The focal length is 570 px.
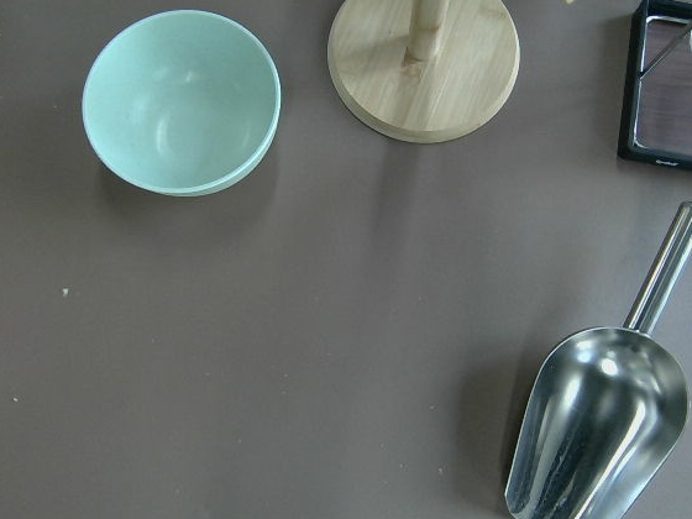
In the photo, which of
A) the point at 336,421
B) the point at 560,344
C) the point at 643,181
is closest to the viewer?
the point at 560,344

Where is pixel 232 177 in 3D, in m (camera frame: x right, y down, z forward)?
(-0.075, -0.054, 0.380)

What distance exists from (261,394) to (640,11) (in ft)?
1.380

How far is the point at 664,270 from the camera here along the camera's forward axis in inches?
14.53

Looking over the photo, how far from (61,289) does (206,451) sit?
161mm

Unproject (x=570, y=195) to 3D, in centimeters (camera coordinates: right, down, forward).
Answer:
(17.2, -4.9, 43.3)

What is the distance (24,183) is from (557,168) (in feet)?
1.347

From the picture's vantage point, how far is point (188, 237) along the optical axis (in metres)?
0.433

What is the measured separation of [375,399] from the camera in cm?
40.6

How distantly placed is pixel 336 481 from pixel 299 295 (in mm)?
132

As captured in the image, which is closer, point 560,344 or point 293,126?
point 560,344

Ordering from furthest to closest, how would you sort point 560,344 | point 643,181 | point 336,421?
point 643,181 → point 336,421 → point 560,344

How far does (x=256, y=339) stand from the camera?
16.39 inches

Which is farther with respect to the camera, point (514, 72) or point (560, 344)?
point (514, 72)

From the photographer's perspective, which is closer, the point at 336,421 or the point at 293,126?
the point at 336,421

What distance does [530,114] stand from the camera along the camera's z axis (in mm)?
448

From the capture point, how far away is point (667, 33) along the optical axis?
17.82 inches

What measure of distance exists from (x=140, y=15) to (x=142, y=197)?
0.156 meters

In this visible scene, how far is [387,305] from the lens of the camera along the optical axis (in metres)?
0.419

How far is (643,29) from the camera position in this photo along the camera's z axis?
1.471ft

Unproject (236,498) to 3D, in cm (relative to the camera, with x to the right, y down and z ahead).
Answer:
(-7.5, 16.5, 39.4)

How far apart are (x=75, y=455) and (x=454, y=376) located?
0.889ft

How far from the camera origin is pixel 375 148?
17.50 inches
